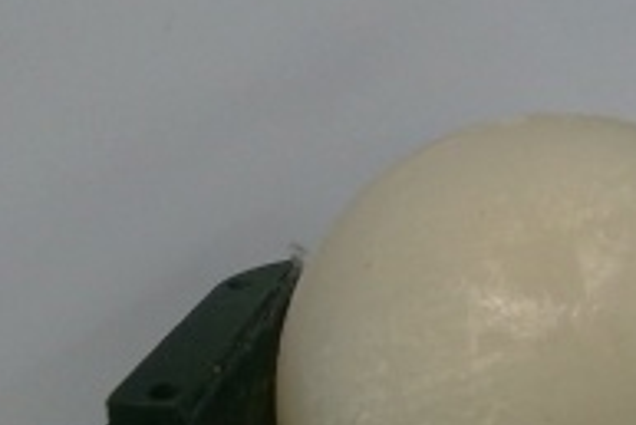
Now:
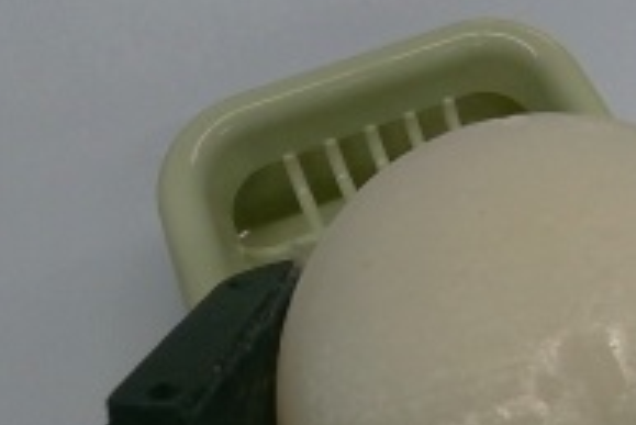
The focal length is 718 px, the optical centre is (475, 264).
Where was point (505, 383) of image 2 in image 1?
moved
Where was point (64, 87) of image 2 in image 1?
out of view
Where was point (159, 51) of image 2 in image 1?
out of view
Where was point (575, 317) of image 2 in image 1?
moved
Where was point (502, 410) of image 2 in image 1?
moved
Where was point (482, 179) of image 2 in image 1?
moved
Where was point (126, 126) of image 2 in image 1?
out of view
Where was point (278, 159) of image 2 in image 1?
out of view
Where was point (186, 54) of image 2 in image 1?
out of view
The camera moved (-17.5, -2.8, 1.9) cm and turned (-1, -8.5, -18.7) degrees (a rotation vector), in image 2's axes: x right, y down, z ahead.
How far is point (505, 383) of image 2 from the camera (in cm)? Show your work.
In image 1: it moved, so can't triangulate
Depth by eye ~ 6.8 cm
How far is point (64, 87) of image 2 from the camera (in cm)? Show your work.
In image 1: out of view, so can't triangulate
Depth by eye ~ 17.7 cm
